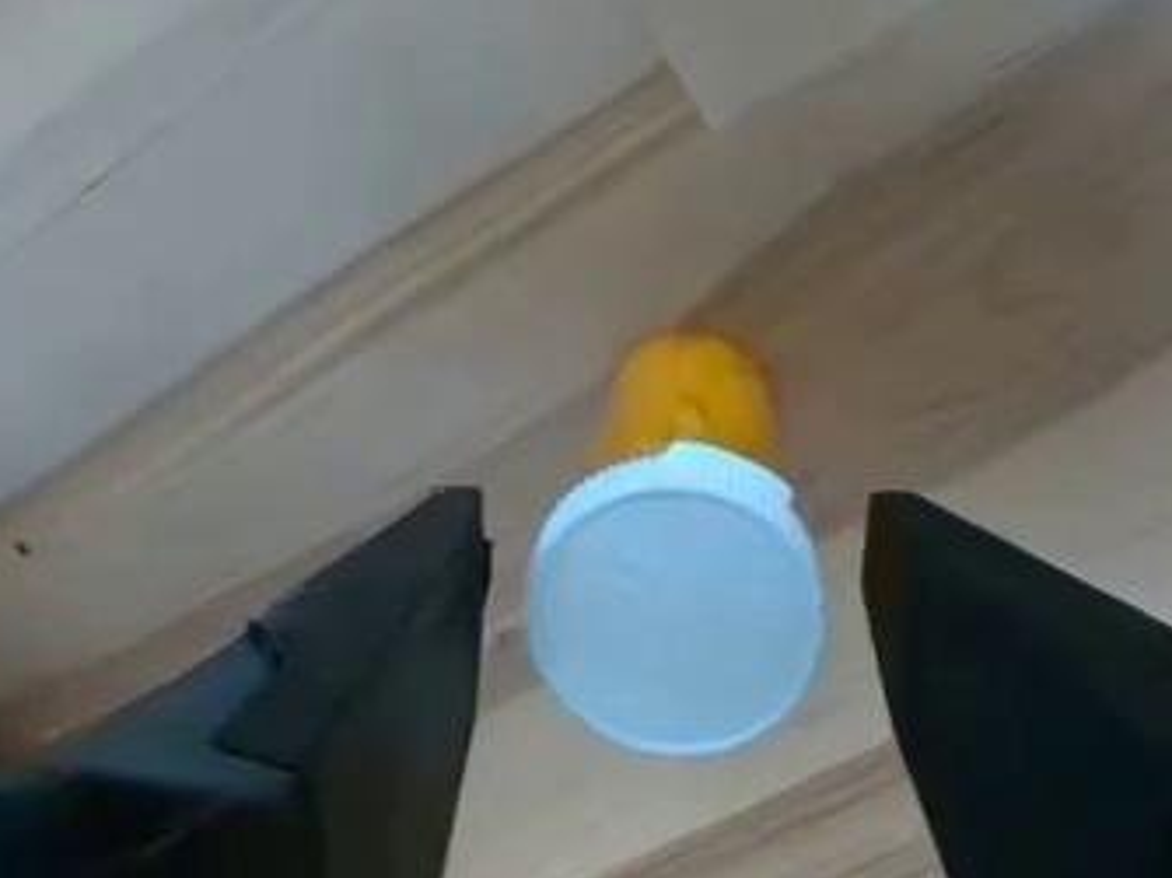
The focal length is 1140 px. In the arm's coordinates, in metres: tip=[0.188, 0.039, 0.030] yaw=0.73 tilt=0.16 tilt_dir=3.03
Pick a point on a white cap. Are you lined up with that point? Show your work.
White cap: at (669, 599)
Going straight down, the gripper lands at: (696, 547)
Gap right in the image ≈ -0.002 m
Gap up in the image ≈ 0.002 m
Image right, in the arm's axes = (cos(yaw), sin(yaw)) = (cos(0.73), sin(0.73)) = (0.745, 0.667)
Image up, in the arm's axes = (-sin(yaw), cos(yaw)) = (-0.667, 0.745)
Move = gap right · image right + gap up · image up = -0.002 · (0.745, 0.667) + 0.002 · (-0.667, 0.745) = (-0.003, 0.000) m
New position = tip + move = (0.188, 0.039) + (-0.003, 0.000) = (0.185, 0.039) m
Distance to move = √((-0.003)² + 0.000²) = 0.003 m
Lined up (within 0.02 m)? 0.003 < 0.02, so yes
